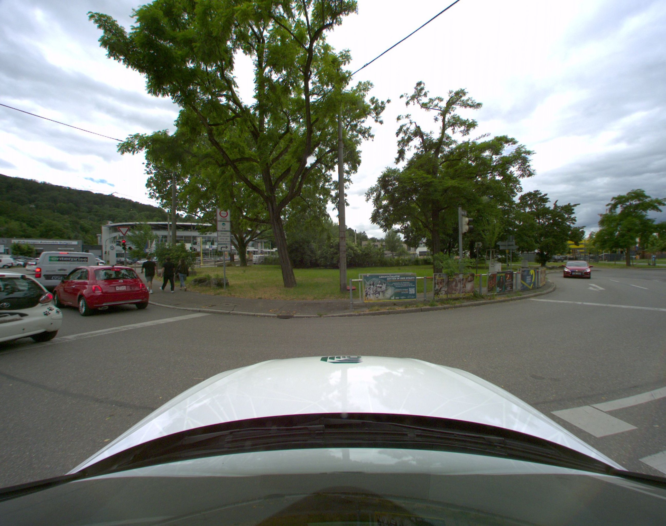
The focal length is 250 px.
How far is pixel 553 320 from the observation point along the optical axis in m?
6.28

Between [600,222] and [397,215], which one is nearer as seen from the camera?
[397,215]

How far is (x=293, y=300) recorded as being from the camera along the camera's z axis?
32.9 ft

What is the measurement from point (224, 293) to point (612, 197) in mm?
64531

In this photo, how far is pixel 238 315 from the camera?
7.94 m

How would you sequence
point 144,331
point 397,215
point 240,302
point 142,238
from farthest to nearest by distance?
point 142,238, point 397,215, point 240,302, point 144,331

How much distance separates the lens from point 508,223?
2883cm

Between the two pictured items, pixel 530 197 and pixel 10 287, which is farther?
pixel 530 197

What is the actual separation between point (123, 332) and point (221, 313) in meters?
2.67

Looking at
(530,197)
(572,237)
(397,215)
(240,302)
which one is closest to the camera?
(240,302)

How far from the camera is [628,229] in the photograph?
40586mm

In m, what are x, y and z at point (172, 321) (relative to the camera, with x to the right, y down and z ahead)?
(-4.69, 1.67, 7.07)

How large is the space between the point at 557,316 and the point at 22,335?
39.0ft

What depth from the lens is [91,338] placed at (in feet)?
17.7

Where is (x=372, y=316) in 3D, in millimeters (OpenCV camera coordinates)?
(1060, 1675, 7659)

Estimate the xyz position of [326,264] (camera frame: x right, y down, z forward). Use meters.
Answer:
(-1.29, 0.31, 29.97)

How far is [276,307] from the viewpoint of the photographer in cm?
879

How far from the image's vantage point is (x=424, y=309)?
26.6 feet

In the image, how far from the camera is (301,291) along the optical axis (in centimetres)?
1128

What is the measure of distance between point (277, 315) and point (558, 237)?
4386 centimetres

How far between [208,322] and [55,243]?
111 m

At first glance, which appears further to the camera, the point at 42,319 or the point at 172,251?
the point at 172,251

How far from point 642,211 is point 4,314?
66567 mm
